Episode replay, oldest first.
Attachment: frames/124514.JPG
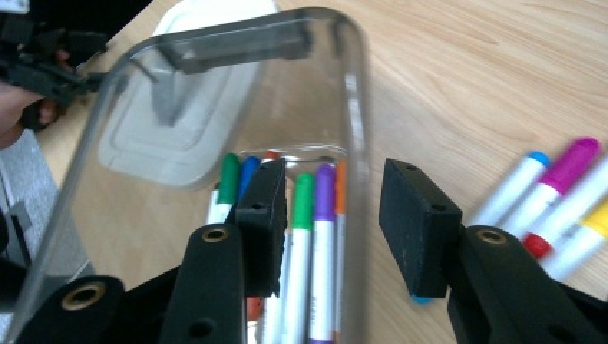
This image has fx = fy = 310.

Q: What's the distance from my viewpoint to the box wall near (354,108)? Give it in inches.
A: 5.5in
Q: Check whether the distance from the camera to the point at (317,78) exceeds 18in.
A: No
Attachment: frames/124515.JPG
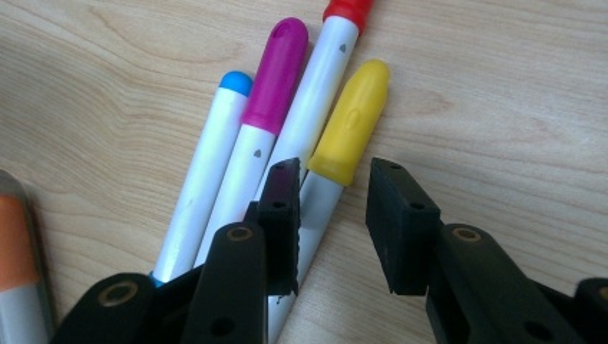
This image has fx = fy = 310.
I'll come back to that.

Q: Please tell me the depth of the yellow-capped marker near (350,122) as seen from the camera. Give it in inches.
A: 4.4in
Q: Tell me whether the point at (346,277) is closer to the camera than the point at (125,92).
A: Yes
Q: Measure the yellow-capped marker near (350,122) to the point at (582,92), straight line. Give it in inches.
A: 3.2in
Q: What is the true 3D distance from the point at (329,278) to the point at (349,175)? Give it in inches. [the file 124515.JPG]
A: 1.7in
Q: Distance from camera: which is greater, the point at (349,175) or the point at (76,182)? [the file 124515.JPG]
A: The point at (76,182)
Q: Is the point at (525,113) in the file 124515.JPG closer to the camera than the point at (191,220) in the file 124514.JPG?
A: Yes
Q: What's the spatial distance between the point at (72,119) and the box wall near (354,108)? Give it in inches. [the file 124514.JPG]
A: 16.3in
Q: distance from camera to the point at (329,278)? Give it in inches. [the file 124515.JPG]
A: 4.8in
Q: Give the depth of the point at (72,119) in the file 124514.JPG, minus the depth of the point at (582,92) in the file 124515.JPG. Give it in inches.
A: 11.5in
